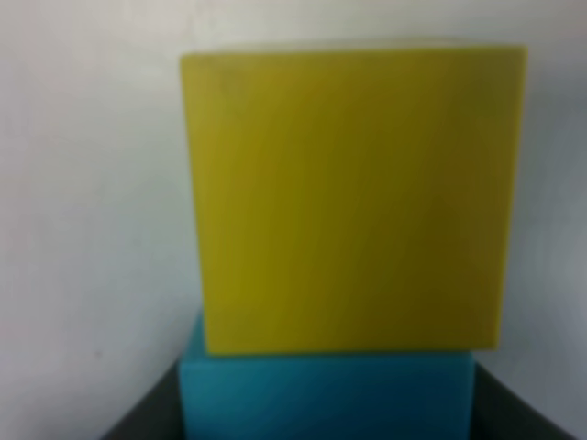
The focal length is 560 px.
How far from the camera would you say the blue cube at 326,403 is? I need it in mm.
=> 85 millimetres
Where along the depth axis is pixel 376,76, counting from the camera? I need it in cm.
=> 7.1 centimetres
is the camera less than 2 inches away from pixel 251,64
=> no
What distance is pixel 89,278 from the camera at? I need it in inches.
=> 4.1 inches
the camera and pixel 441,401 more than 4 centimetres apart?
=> yes
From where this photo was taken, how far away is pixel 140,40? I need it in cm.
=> 9.4 centimetres
